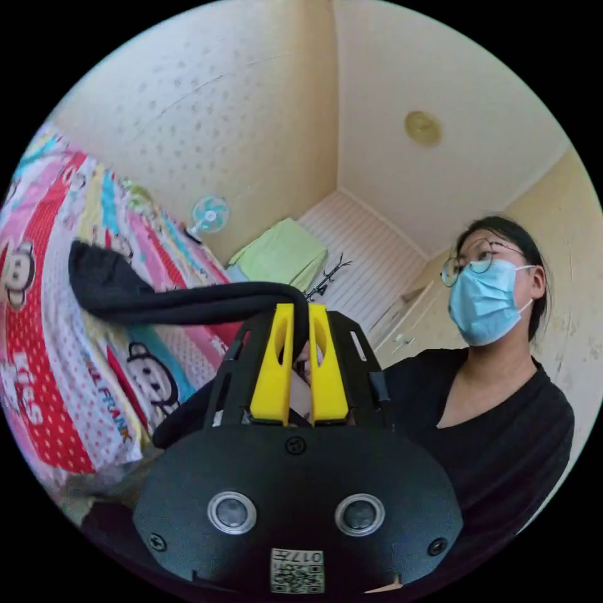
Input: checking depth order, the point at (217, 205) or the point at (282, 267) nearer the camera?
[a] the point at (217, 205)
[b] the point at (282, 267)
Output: a
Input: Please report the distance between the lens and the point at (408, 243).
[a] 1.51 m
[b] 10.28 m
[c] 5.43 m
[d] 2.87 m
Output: d
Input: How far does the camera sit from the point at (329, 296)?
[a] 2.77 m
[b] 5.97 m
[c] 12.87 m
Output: a
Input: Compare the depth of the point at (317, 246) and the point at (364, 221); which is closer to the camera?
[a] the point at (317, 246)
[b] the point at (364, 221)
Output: a
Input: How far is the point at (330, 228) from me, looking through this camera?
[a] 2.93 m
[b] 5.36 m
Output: a
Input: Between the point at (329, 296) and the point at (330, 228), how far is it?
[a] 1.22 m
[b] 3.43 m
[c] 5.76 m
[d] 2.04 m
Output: a
